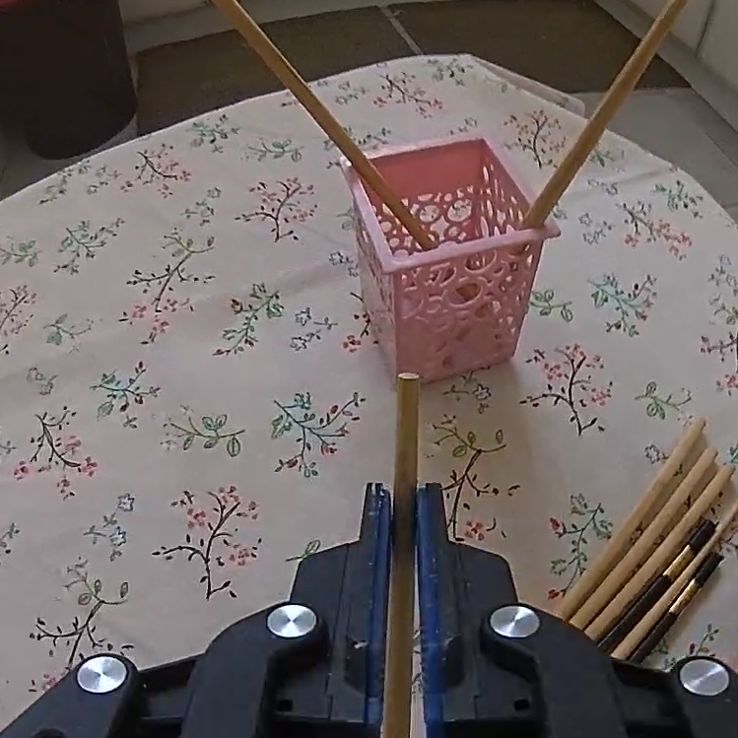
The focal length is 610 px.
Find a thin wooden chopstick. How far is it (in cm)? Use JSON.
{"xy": [367, 174], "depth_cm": 27.1}
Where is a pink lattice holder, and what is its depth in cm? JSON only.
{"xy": [448, 308], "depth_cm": 27.5}
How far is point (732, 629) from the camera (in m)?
0.249
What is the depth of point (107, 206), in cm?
38.7
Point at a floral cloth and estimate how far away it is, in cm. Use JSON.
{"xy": [148, 406], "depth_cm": 30.9}
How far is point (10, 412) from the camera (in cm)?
30.2
